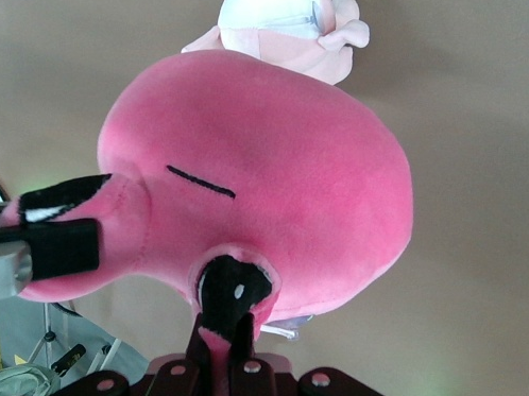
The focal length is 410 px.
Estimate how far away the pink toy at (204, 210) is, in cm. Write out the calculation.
True span: about 13.7 cm
Edges: (109, 114), (307, 314)
Span in the image = sqrt((307 - 109)^2 + (314 - 114)^2) = 281 px
Depth = focal length * true span / span in the image = 410 * 13.7 / 281 = 20.0 cm
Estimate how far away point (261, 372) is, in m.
0.11
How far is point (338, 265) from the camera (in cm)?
19.4
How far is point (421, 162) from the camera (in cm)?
48.9
